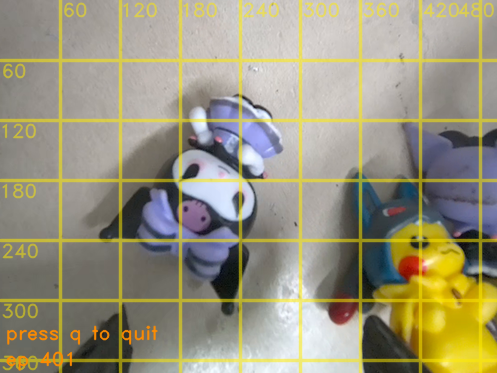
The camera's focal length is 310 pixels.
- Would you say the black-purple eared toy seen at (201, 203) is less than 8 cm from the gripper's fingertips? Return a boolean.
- true
